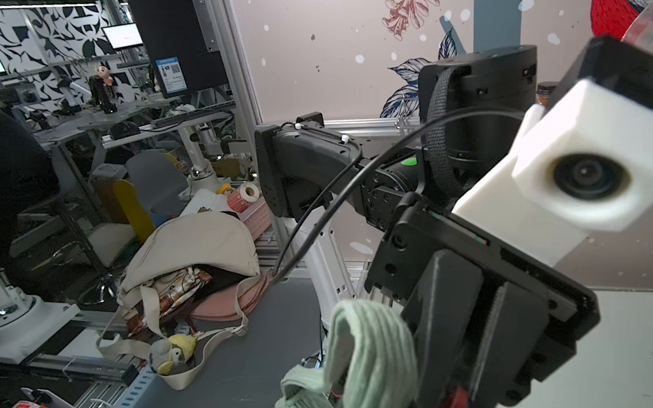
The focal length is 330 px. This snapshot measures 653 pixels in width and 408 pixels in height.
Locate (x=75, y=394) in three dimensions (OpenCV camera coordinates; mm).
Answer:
(-501, 364, 739)

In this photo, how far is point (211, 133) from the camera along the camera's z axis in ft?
3.249

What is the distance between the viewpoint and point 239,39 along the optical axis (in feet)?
2.406

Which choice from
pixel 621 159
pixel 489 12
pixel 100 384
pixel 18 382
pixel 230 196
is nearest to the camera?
pixel 621 159

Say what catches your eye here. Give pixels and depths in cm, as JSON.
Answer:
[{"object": "strap", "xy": [377, 382], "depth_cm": 7.8}]

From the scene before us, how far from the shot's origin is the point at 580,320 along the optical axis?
0.129 meters

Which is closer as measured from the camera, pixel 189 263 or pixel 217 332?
pixel 217 332

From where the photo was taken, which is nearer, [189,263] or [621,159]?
[621,159]

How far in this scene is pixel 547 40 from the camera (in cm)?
56.5

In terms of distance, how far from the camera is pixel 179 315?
32.69 inches

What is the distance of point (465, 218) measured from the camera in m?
0.153

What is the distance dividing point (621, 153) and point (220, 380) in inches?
29.74

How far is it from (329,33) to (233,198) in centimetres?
61.5

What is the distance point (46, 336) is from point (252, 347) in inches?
19.96

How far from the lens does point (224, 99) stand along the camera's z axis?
0.951m

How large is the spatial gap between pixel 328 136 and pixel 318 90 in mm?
397

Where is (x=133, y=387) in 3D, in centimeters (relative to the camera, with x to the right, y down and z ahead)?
(-38.4, 34.9, 72.2)

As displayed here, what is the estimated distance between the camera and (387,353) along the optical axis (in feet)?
0.270
